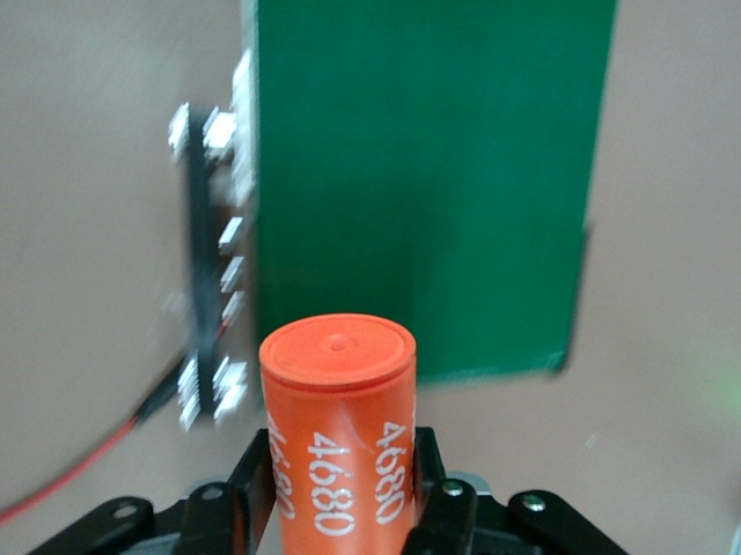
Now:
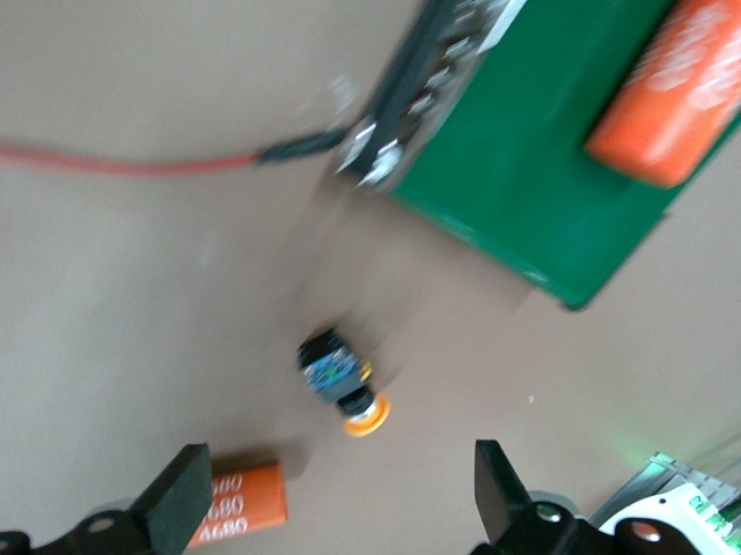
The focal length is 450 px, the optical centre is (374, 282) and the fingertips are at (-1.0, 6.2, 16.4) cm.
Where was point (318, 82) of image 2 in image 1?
[152, 312]
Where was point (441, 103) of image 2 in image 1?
[244, 290]
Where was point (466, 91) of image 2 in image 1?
[259, 267]
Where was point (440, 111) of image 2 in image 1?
[247, 298]
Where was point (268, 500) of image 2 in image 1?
out of view
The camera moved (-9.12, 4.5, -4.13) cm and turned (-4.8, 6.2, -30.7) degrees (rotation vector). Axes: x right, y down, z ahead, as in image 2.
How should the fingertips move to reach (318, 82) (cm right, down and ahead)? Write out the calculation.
In image 1: (152, 312)
Lens distortion: small
With the camera's turn undone = (152, 312) rotated by (4.8, -6.2, 30.7) degrees = (115, 137)
Shift in x = 115 - 318 = -203 px
Pixels from centre = 115 - 374 = -259 px
Depth = (focal length × move right - pixels from centre × move ahead) / shift = (450 × (-9.12) - (-259) × (-4.13)) / (-203) = (-4104 - 1069.67) / (-203) = -5173.67 / (-203) = 25.5 cm
Right of the camera = (x - centre x) × depth / focal length = (318 - 374) × 25.5 / 450 = -3.2 cm
Down from the camera = (y - centre y) × depth / focal length = (82 - 282) × 25.5 / 450 = -11.3 cm
Offset = (right, down, depth) - fingertips = (-3.2, -11.3, 25.5) - (-1.0, 6.2, 16.4) = (-2.2, -17.5, 9.1) cm
Between the fingers? no
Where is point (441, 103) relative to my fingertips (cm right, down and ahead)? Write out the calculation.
In image 1: (244, 290)
Lens distortion: small
With the camera's turn undone = (244, 290) rotated by (4.8, -6.2, 30.7) degrees = (215, 170)
Shift in x = 215 - 441 = -226 px
Pixels from centre = 215 - 374 = -159 px
Depth = (focal length × move right - pixels from centre × move ahead) / shift = (450 × (-9.12) - (-159) × (-4.13)) / (-226) = (-4104 - 656.67) / (-226) = -4760.67 / (-226) = 21.1 cm
Right of the camera = (x - centre x) × depth / focal length = (441 - 374) × 21.1 / 450 = 3.1 cm
Down from the camera = (y - centre y) × depth / focal length = (103 - 282) × 21.1 / 450 = -8.4 cm
Offset = (right, down, depth) - fingertips = (3.1, -8.4, 21.1) - (-1.0, 6.2, 16.4) = (4.1, -14.6, 4.7) cm
Between the fingers? no
